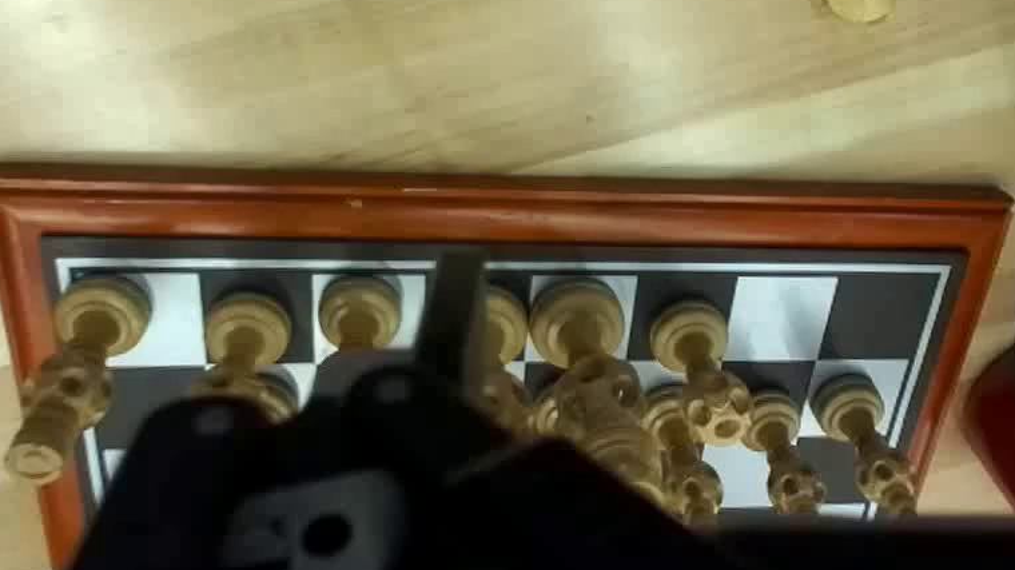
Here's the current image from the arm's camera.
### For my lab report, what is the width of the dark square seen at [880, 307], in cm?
4.3 cm

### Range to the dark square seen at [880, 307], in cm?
39.2 cm

